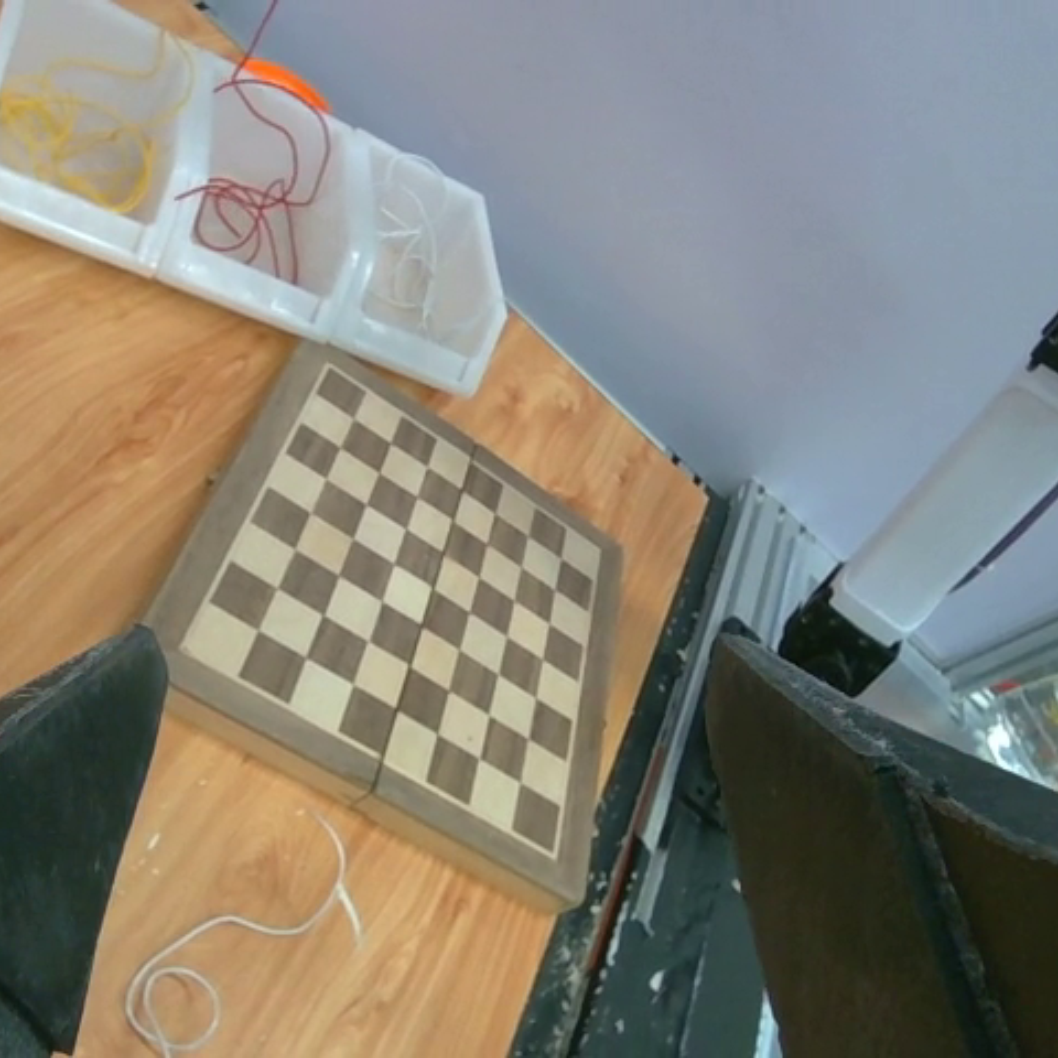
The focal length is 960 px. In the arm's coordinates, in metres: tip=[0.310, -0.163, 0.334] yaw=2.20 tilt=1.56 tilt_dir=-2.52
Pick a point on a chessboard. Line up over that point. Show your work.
Chessboard: pixel (384, 611)
Where the gripper would land: (3, 1021)
Gap right in the image ≈ 0.148 m
Gap up in the image ≈ 0.232 m
Image right, in the arm's axes = (cos(yaw), sin(yaw)) = (cos(2.20), sin(2.20)) = (-0.589, 0.808)
Image up, in the arm's axes = (-sin(yaw), cos(yaw)) = (-0.808, -0.589)
Move = gap right · image right + gap up · image up = 0.148 · (-0.589, 0.808) + 0.232 · (-0.808, -0.589) = (-0.275, -0.017) m
Goal = tip + move = (0.310, -0.163) + (-0.275, -0.017) = (0.035, -0.180) m
Length of the move = √((-0.275)² + (-0.017)²) = 0.276 m
Lined up before moving (within 0.02 m)? 0.276 ≥ 0.02, so no
